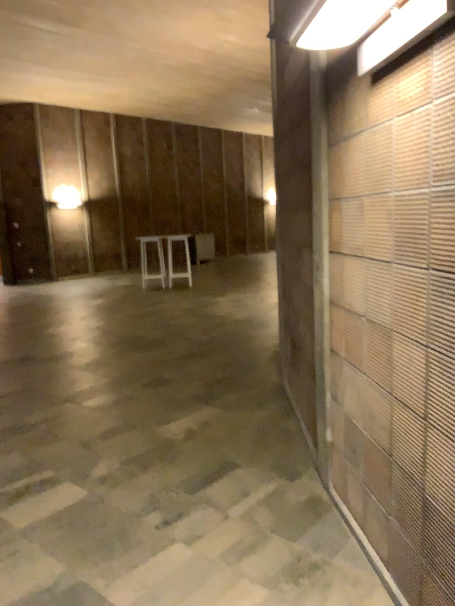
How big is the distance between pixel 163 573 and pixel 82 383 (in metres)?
2.86

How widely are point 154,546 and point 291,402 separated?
1905 mm

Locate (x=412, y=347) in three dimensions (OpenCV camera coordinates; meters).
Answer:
(0.63, 0.16, 1.73)

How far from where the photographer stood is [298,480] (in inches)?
115

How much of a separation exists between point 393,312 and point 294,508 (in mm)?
1324

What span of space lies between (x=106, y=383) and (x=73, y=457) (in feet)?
4.80

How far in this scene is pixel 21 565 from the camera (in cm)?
230

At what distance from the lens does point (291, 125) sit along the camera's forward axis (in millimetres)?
3682

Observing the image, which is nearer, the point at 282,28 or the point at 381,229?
the point at 282,28

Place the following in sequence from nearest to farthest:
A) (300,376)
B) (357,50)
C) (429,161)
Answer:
(429,161), (357,50), (300,376)

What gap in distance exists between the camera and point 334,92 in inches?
91.2

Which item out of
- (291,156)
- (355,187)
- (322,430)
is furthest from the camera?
(291,156)

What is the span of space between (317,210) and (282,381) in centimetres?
218

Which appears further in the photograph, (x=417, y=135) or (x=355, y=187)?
(x=355, y=187)

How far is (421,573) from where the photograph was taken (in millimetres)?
1758

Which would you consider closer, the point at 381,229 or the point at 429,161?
the point at 429,161

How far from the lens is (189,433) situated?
3.63m

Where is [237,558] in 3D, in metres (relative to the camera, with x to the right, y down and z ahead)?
(0.04, 1.15, 2.27)

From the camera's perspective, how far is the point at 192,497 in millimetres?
2795

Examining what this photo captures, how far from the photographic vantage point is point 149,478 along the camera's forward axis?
3.02m

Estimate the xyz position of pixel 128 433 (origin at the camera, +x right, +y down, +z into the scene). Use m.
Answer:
(-0.73, 0.96, 3.68)

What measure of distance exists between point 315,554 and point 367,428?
25.0 inches

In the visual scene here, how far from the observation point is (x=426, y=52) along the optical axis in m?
1.52
